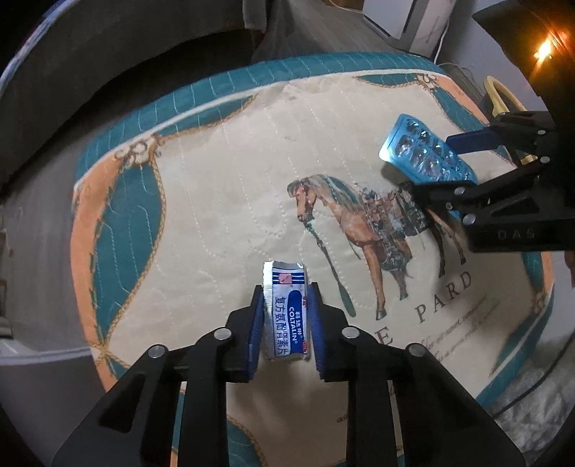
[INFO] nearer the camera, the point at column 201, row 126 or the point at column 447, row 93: The point at column 201, row 126
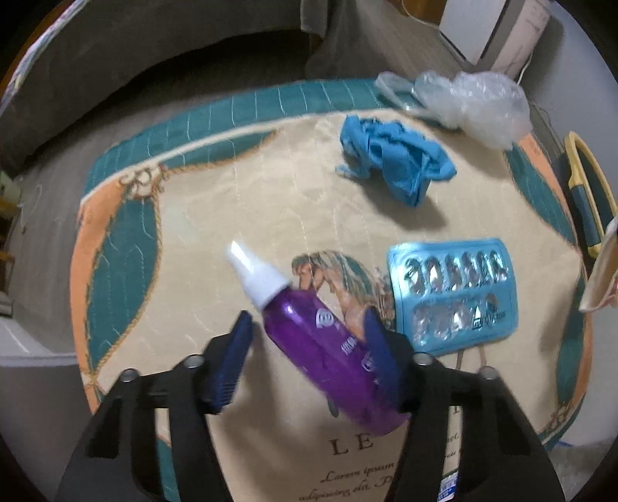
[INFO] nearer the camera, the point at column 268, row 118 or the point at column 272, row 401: The point at column 272, row 401
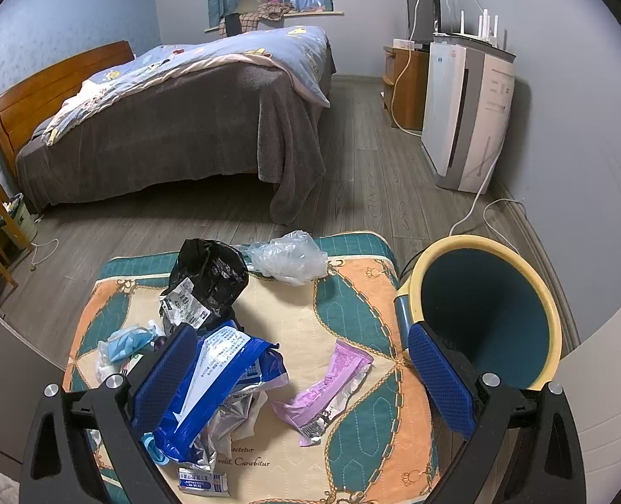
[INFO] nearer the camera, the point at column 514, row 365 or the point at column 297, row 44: The point at column 514, row 365
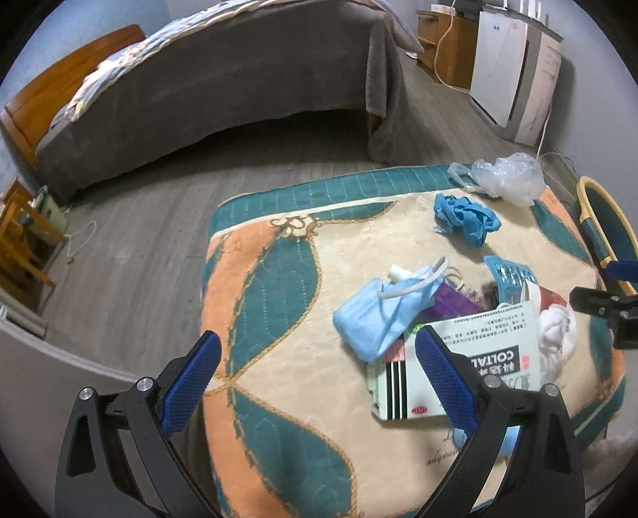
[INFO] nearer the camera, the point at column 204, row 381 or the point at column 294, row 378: The point at column 204, row 381
